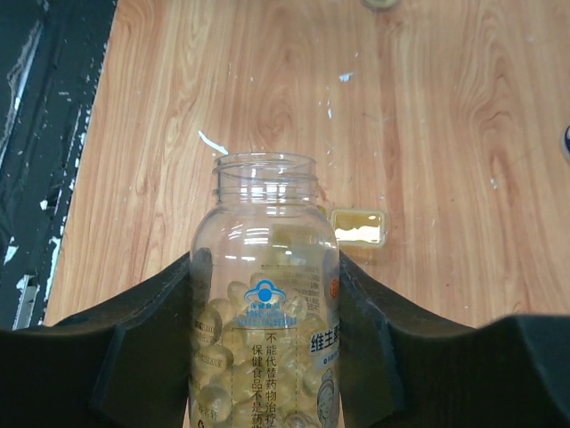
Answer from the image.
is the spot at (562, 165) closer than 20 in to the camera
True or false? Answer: True.
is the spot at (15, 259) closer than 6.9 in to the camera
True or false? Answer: False.
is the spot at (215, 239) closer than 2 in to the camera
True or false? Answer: False.
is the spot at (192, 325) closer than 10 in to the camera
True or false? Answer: True.
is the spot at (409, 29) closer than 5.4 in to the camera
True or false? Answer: False.
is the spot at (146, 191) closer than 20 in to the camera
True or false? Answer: True.
